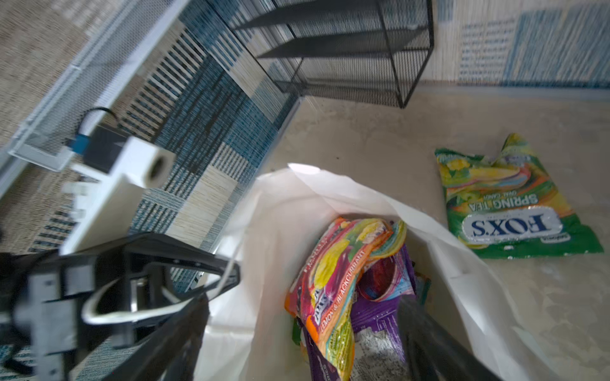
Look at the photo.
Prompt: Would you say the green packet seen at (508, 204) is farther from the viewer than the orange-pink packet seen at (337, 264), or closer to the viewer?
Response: farther

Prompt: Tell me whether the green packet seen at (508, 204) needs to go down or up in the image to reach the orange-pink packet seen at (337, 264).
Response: down

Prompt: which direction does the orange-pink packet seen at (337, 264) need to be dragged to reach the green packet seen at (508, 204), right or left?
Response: right

